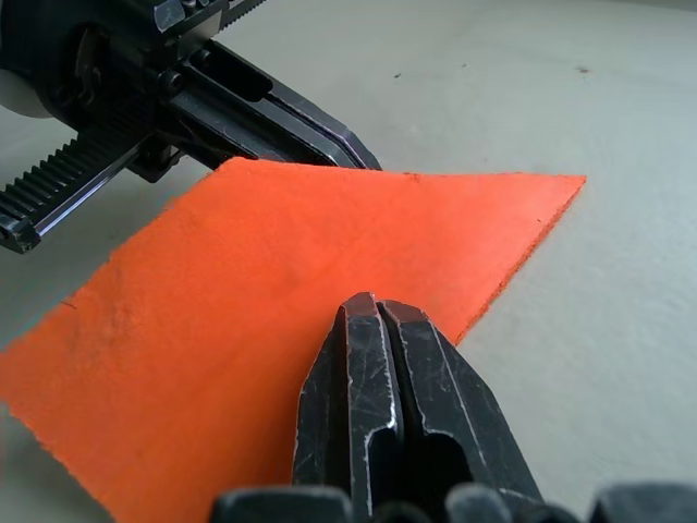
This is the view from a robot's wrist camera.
Question: Less than 3.5 centimetres between the lens and the point at (332, 378)? Answer in JSON.
Answer: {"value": false}

Question: Less than 8 centimetres between the lens and the point at (442, 99)? Answer in JSON.
Answer: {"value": false}

Question: Less than 5.8 centimetres between the lens and the point at (347, 168)? Answer in JSON.
Answer: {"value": false}

Question: Less than 4 centimetres between the lens and the point at (393, 318)? Answer in JSON.
Answer: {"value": false}

Question: Less than 7 centimetres between the lens and the point at (620, 191)? Answer in JSON.
Answer: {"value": false}

Question: Less than 15 centimetres between the lens and the point at (428, 374)? Answer in JSON.
Answer: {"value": true}

Question: What's the depth of the point at (390, 340) in this frame, in cm? Answer in JSON.
Answer: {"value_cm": 7.7}

Question: Give the 3D distance separating the point at (442, 99) and the point at (393, 318). I need it in cm. Answer in JSON.
Answer: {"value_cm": 12.9}

